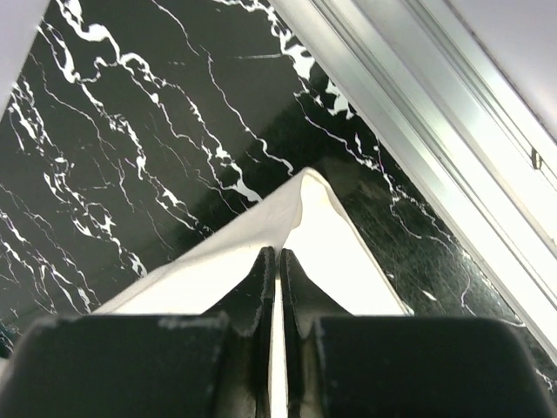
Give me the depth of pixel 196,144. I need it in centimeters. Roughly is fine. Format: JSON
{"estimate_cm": 26}
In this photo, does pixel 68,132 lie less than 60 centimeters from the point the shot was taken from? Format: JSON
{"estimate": true}
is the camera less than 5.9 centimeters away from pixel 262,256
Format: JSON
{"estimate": false}
